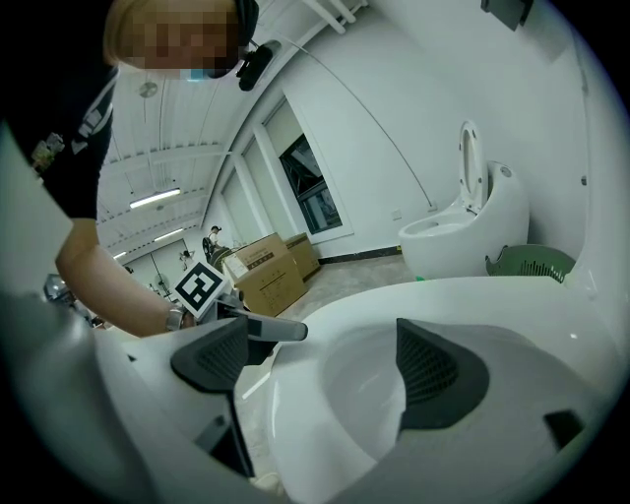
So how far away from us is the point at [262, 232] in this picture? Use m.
3.020
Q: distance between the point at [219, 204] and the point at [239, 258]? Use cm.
395.5
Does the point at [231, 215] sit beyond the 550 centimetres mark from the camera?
no
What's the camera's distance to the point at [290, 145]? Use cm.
197.6
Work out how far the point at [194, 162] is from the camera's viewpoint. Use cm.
250.9
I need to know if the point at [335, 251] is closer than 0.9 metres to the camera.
no
